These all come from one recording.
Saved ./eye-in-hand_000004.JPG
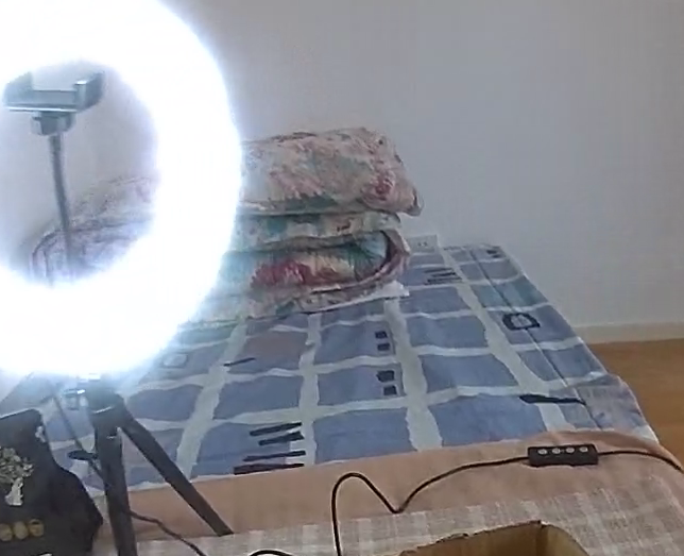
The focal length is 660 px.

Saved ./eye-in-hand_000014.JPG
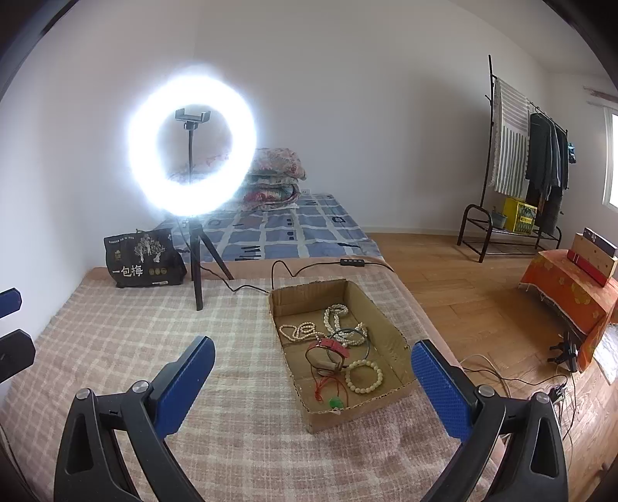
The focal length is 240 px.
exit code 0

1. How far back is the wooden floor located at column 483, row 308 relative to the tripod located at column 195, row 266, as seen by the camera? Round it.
I'd say 0.5 m.
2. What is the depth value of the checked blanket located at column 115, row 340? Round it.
0.4 m, roughly.
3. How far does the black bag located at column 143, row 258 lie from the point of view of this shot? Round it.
Maybe 0.5 m.
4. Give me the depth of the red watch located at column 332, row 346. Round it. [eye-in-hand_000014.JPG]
Somewhere near 0.3 m.
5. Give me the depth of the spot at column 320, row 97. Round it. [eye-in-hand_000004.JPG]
About 1.6 m from the camera.
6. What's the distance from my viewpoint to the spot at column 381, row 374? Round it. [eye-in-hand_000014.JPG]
0.3 m, roughly.
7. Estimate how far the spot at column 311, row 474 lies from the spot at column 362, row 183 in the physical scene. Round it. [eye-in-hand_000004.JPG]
I'd say 0.6 m.
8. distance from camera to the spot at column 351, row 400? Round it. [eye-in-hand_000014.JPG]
Its depth is about 0.3 m.
